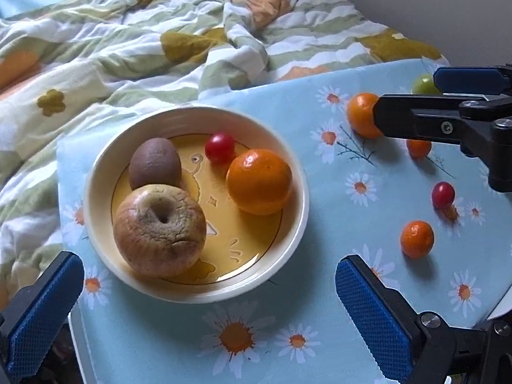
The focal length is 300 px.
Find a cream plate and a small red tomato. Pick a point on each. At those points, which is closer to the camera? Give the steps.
Cream plate: pixel (246, 248), depth ≈ 25.5 cm
Small red tomato: pixel (219, 149), depth ≈ 29.1 cm
Compare the depths: 25.5 < 29.1
Answer: cream plate
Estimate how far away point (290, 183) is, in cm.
24.9
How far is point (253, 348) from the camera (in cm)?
21.0
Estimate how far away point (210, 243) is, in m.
0.259
